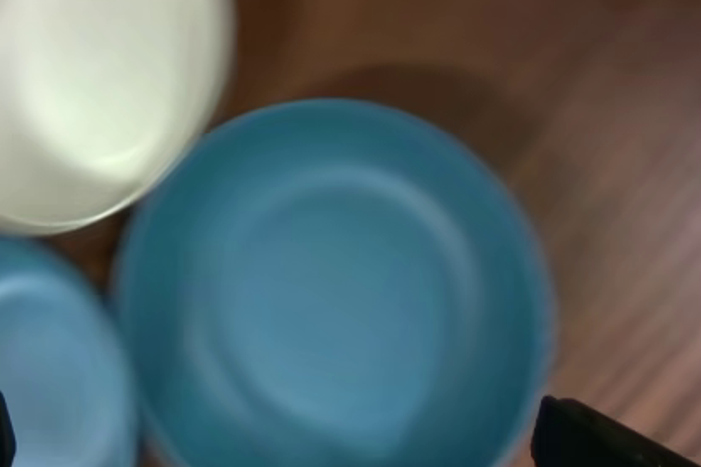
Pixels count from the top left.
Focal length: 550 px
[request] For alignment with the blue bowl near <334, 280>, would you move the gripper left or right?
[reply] Right
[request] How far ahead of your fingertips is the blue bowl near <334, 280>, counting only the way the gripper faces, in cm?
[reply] 18.5cm
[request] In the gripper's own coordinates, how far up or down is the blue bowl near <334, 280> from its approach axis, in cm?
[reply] 8.3cm down
